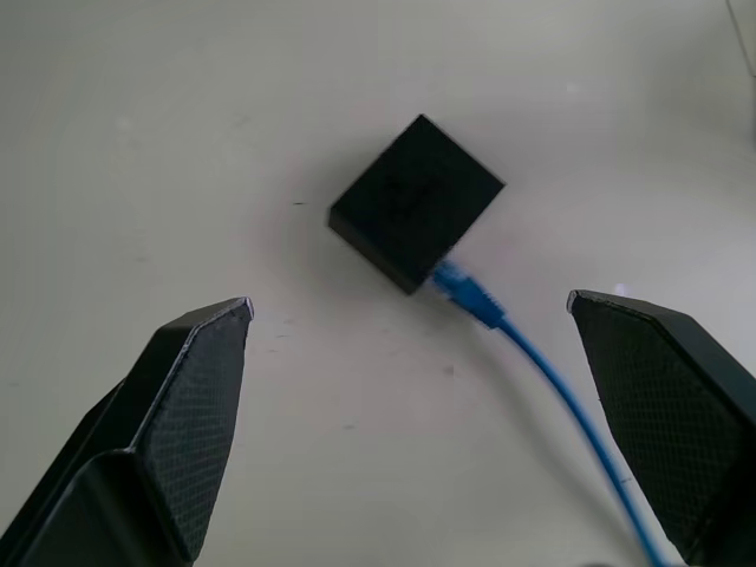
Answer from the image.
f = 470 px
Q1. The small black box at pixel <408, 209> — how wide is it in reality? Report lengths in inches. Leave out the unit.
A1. 2.3

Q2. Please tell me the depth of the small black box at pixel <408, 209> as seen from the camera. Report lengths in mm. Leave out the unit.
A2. 177

